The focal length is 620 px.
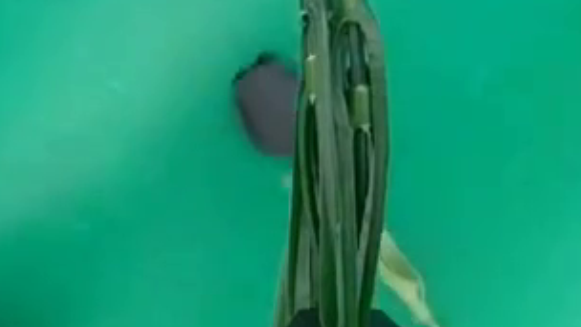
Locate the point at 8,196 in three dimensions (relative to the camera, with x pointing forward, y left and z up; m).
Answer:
(0.326, 0.152, -0.017)

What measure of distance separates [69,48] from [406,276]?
0.22 metres

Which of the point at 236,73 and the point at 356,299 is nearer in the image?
the point at 356,299

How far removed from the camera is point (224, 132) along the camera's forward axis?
330mm

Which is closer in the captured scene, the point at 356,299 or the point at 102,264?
the point at 356,299

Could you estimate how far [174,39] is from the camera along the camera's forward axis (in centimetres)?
32.1

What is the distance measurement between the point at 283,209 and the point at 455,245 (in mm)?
100

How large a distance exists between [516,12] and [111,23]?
20.8 cm

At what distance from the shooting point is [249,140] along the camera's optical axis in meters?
0.33

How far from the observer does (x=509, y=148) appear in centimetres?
34.6

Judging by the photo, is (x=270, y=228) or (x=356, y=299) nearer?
(x=356, y=299)

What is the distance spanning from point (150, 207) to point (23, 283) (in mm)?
84

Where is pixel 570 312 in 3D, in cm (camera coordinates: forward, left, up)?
(36.1, -16.4, -8.7)

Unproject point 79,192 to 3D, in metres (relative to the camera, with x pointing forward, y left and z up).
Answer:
(0.328, 0.114, -0.016)

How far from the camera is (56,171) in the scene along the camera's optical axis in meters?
0.33

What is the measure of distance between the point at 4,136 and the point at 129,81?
72 millimetres

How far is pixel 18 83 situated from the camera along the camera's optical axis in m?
0.32

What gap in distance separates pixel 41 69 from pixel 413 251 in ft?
0.73

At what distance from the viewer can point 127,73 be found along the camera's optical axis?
1.053ft

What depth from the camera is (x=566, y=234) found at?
13.97 inches

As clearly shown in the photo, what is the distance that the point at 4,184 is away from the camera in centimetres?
32.5
